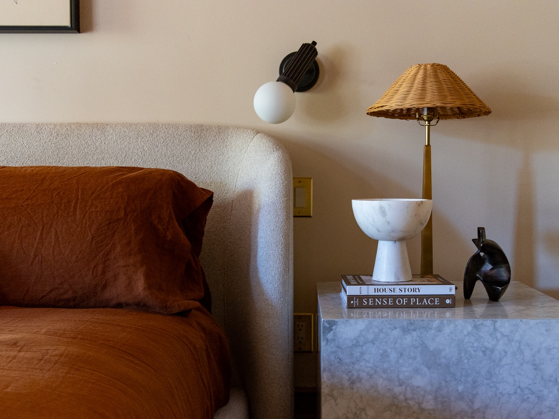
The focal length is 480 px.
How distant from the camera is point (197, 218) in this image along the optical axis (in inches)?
41.3

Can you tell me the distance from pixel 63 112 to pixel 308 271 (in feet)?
2.63

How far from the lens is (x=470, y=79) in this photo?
127 cm

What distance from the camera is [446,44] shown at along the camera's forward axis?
49.9 inches

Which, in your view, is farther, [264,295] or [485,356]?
[264,295]

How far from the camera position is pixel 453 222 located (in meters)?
1.30

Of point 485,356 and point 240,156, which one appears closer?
point 485,356

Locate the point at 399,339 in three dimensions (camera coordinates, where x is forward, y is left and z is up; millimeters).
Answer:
(869, -220, -238)

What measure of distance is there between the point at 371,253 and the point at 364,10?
0.66m

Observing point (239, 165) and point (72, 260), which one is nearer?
point (72, 260)

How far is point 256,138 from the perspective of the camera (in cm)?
119

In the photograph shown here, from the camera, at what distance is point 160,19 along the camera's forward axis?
1.29 metres

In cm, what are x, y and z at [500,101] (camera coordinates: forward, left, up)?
(128, -60, 29)

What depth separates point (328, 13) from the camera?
1272 mm

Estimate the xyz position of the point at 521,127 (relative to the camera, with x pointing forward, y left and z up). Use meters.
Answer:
(1.28, -0.66, 0.22)

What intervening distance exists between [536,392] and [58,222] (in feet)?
3.08

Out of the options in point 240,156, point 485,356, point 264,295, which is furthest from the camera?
point 240,156

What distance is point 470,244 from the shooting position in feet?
4.27

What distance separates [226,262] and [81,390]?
0.66 m

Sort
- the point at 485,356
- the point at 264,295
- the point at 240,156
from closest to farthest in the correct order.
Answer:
the point at 485,356
the point at 264,295
the point at 240,156

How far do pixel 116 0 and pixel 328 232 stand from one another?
85 centimetres

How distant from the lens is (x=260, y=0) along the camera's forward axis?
1275 millimetres

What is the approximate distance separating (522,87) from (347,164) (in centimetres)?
51
